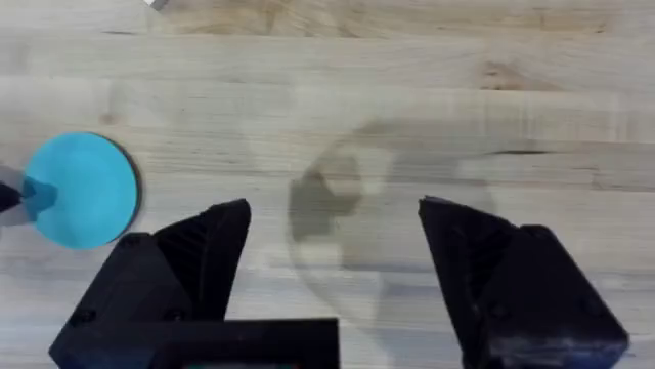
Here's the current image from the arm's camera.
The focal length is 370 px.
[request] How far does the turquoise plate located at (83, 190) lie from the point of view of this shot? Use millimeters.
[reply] roughly 371 mm
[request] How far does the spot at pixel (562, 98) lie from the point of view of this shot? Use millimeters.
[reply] roughly 352 mm
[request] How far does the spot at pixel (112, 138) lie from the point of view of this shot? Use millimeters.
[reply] roughly 372 mm
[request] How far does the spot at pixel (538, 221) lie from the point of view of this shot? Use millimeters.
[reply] roughly 360 mm
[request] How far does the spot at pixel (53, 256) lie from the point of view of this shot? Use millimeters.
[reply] roughly 381 mm
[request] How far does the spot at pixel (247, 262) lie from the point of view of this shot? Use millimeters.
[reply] roughly 373 mm
